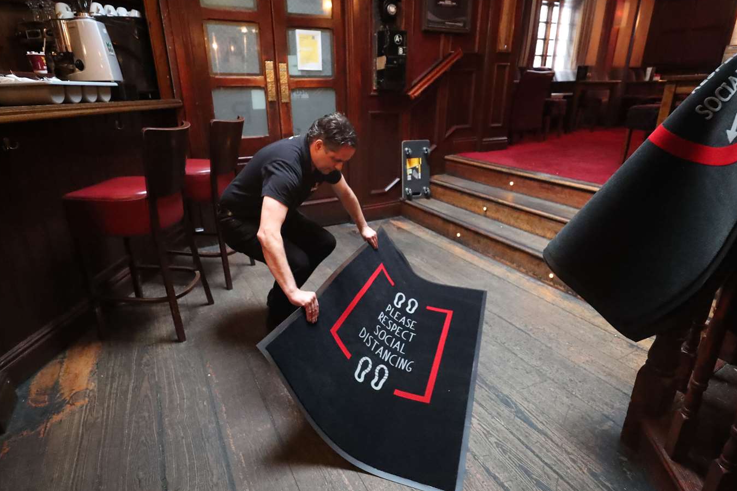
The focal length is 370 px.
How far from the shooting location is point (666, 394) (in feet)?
3.99

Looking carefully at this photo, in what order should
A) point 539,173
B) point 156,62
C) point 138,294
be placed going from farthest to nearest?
1. point 539,173
2. point 156,62
3. point 138,294

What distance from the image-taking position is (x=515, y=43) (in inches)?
153

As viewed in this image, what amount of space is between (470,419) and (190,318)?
4.97 ft

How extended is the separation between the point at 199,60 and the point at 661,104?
3.07 m

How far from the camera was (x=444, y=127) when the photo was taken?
3.76 metres

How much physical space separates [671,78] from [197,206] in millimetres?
3265

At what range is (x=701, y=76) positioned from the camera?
181 cm

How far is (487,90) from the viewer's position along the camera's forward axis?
382 cm

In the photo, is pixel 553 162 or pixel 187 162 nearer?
pixel 187 162

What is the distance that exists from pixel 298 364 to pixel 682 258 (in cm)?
107

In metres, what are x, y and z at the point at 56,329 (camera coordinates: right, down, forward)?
(-1.48, 0.40, 1.74)

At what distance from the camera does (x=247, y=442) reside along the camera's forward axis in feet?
4.29

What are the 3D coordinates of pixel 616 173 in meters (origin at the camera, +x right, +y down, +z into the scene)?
(0.61, -0.18, 0.91)

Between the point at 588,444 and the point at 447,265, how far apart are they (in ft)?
4.82

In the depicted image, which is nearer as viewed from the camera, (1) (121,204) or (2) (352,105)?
(1) (121,204)

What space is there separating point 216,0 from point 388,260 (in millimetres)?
2286

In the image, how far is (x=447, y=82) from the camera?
3587 millimetres

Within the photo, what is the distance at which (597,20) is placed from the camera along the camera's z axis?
23.8 ft

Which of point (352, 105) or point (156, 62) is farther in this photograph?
point (352, 105)

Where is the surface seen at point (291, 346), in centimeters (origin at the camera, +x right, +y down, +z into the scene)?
(-26, 33, 123)

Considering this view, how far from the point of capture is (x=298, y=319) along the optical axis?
1276 mm

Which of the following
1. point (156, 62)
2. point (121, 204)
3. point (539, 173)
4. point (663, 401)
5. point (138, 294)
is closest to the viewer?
point (663, 401)
